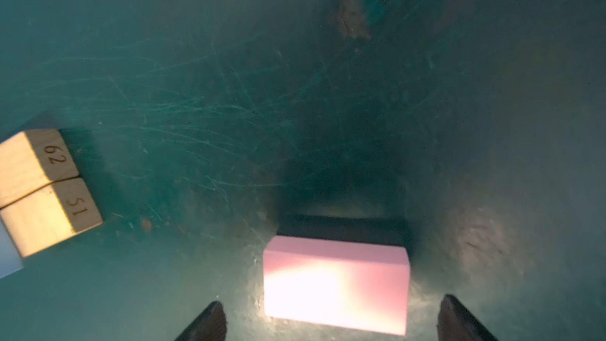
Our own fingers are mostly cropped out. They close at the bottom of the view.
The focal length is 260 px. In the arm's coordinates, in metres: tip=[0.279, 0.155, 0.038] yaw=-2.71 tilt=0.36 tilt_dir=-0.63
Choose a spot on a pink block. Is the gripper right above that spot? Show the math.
Pink block: at (337, 286)
Where the gripper would land: (327, 289)
Offset right in the picture ~ 0.004 m
Offset up in the picture ~ 0.001 m
Picture right, in the arm's axes = (cos(yaw), sin(yaw)) = (cos(-2.71), sin(-2.71)) = (-0.908, -0.418)
Picture up, in the arm's axes = (-sin(yaw), cos(yaw)) = (0.418, -0.908)
Move = offset right * picture right + offset up * picture up = 0.004 * (-0.908, -0.418) + 0.001 * (0.418, -0.908) = (-0.003, -0.003) m
Target = tip + move = (0.279, 0.155) + (-0.003, -0.003) = (0.276, 0.152) m
Distance to move = sqrt((-0.003)**2 + (-0.003)**2) = 0.004 m
Lined up (within 0.02 m)? 0.004 < 0.02, so yes
